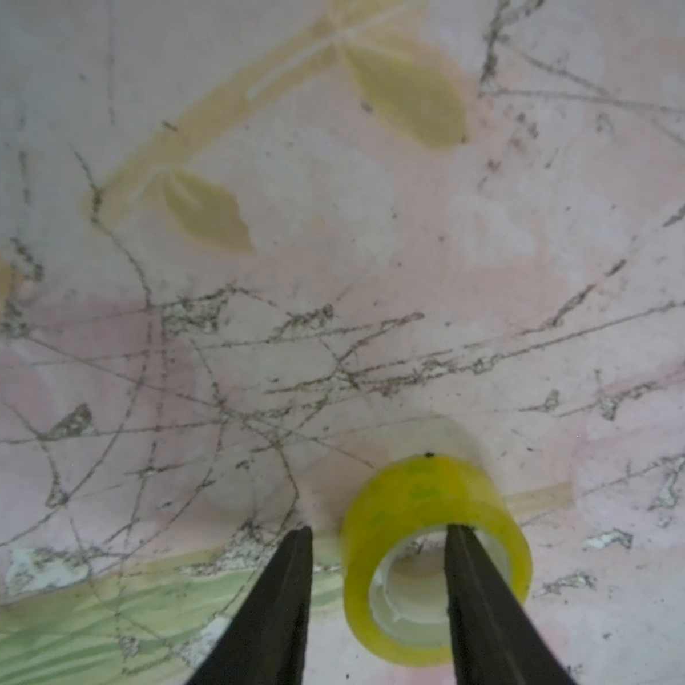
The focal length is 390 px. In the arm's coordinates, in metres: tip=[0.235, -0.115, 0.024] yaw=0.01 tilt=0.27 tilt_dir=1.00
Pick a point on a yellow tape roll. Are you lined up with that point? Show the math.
Yellow tape roll: pixel (428, 491)
Going straight down, the gripper lands at: (378, 551)
Offset right in the image ≈ 0.013 m
Offset up in the image ≈ 0.014 m
Image right, in the arm's axes = (cos(yaw), sin(yaw)) = (cos(0.01), sin(0.01)) = (1.000, 0.010)
Image up, in the arm's axes = (-sin(yaw), cos(yaw)) = (-0.010, 1.000)
Move = offset right · image right + offset up · image up = 0.013 · (1.000, 0.010) + 0.014 · (-0.010, 1.000) = (0.013, 0.014) m
Goal = tip + move = (0.235, -0.115) + (0.013, 0.014) = (0.248, -0.101) m
Length of the move = √(0.013² + 0.014²) = 0.019 m
Lined up (within 0.02 m)? 0.019 < 0.02, so yes
